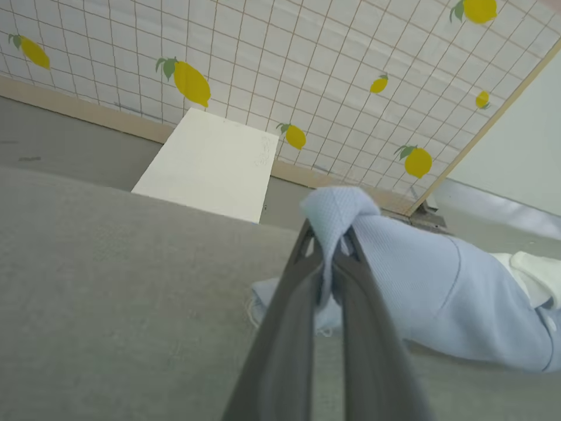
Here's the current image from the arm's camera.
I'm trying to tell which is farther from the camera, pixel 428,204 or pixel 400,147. pixel 428,204
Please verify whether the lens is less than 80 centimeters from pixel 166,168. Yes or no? yes
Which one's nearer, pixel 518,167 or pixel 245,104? pixel 245,104
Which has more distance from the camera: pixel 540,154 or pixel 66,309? pixel 540,154
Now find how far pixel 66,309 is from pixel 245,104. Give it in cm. 58.2
